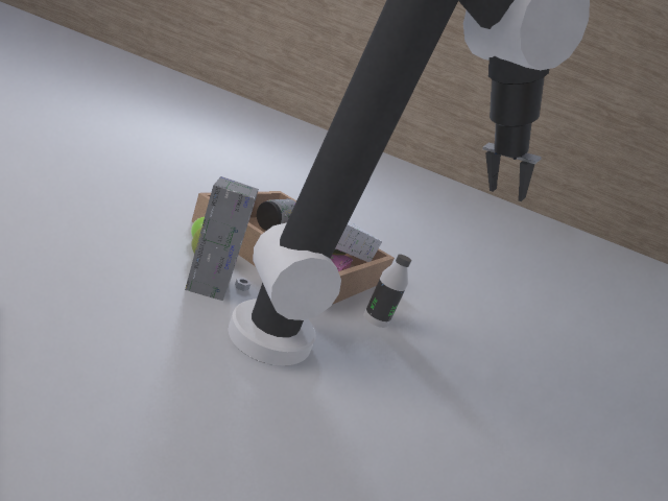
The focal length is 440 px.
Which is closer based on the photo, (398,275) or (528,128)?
(528,128)

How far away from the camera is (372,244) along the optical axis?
106.1 centimetres

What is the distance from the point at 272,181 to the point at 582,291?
1.321 metres

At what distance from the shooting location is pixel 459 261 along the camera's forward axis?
1.571m

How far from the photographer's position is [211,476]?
0.487m

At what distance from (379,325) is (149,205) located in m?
0.613

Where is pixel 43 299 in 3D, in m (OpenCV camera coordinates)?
(-0.420, 0.070, 0.643)

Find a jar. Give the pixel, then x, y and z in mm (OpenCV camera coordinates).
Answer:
[273,212], at (-153, -97, 1137)

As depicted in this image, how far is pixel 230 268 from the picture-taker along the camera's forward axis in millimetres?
780

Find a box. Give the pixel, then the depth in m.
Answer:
(220, 237), 0.757 m

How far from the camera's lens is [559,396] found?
36.97 inches

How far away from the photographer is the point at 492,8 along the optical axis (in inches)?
22.54

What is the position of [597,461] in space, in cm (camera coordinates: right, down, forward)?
(45.8, 36.7, 77.2)

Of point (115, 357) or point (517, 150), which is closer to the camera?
point (115, 357)

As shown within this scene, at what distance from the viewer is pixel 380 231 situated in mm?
1556

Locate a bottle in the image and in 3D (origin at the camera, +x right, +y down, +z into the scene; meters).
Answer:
(388, 292), at (0.111, 0.085, 0.898)

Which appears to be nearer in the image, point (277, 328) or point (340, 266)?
point (277, 328)

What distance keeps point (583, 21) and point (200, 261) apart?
26.38 inches

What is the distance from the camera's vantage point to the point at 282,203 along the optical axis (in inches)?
45.69

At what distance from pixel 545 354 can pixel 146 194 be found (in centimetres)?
107.2
